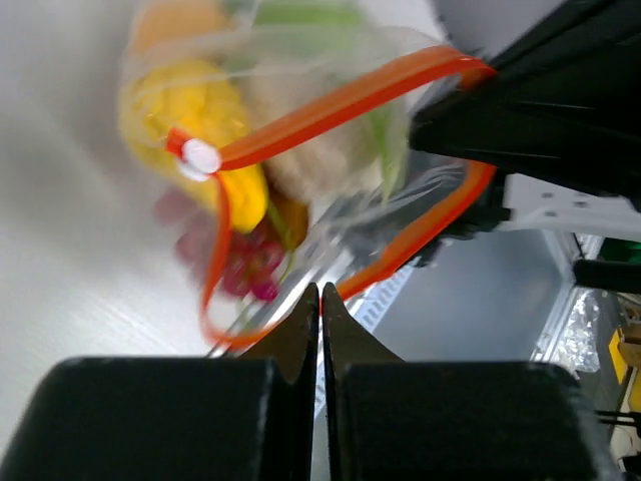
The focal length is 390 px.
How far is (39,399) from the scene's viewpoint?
0.109 feet

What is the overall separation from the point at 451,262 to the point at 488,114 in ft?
1.551

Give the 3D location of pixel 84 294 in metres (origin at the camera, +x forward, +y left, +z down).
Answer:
(0.303, 0.185, 0.044)

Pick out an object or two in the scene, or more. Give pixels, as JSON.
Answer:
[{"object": "zipper strip", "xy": [401, 250]}]

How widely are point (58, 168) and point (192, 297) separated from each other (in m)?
0.146

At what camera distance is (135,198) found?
321 mm

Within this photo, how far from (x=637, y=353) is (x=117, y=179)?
4.455 m

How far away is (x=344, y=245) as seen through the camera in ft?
1.470

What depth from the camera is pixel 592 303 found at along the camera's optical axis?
1004 millimetres

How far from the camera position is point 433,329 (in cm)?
56.2

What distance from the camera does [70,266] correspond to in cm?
29.7

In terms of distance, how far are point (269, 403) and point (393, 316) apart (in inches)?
19.28

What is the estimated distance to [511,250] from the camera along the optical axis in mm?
680

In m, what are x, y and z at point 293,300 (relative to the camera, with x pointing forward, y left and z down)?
(0.417, 0.029, 0.066)

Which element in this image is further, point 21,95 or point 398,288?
point 398,288

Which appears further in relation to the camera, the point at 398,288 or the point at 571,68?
the point at 398,288

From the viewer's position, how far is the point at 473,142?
0.461 feet

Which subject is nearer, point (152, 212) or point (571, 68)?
point (571, 68)
